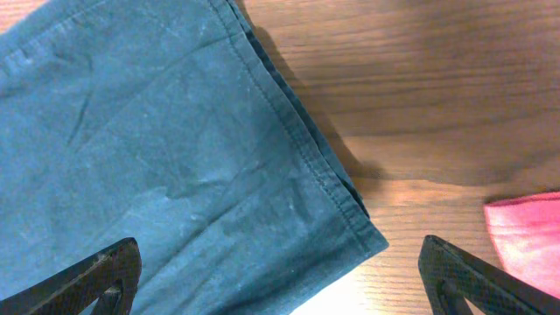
In gripper-forward terms, how far away is the navy cloth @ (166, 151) from the tips?
[1] 4.8 in [2] 2.7 in
Answer: [1]
Could you work out how far sideways the hand needs to shift to line up with the navy cloth?
[1] 3.3 in right [2] 3.3 in left
Answer: [2]
